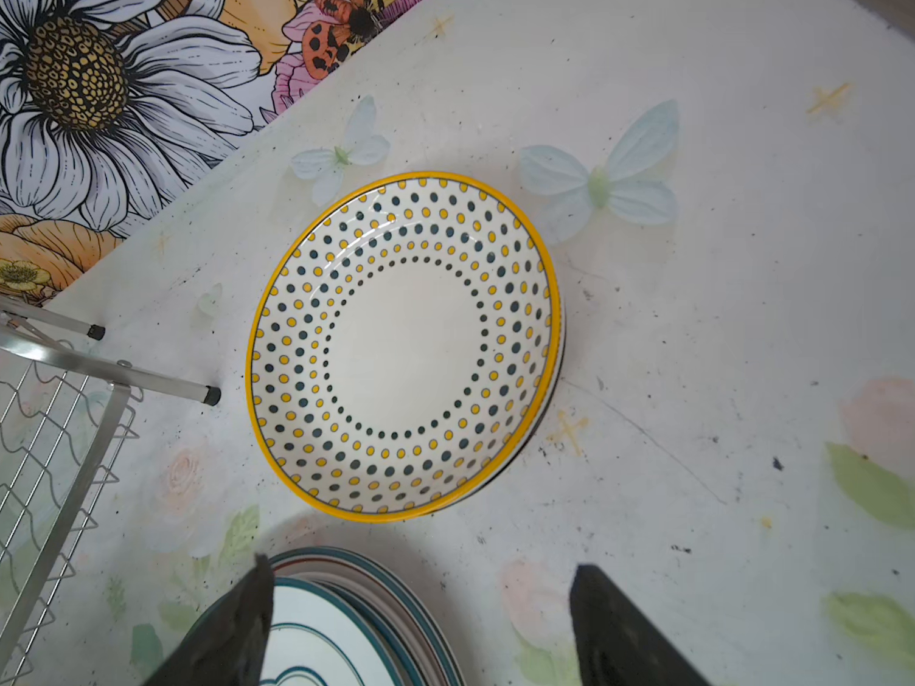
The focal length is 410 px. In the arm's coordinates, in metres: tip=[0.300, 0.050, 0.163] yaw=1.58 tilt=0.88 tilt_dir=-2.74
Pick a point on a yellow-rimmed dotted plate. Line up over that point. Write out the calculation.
Yellow-rimmed dotted plate: pixel (406, 342)
Where the gripper would land: (544, 535)
Offset right in the image: about -0.079 m
Offset up in the image: about 0.114 m
Image right, in the arm's axes = (cos(yaw), sin(yaw)) = (cos(1.58), sin(1.58)) = (-0.009, 1.000)
Image up, in the arm's axes = (-sin(yaw), cos(yaw)) = (-1.000, -0.009)
Move = offset right * image right + offset up * image up = -0.079 * (-0.009, 1.000) + 0.114 * (-1.000, -0.009) = (-0.113, -0.080) m
Goal = tip + move = (0.300, 0.050) + (-0.113, -0.080) = (0.187, -0.030) m
Length of the move = sqrt((-0.113)^2 + (-0.080)^2) = 0.138 m
Lined up before the move (within 0.02 m)? 0.138 >= 0.02, so no
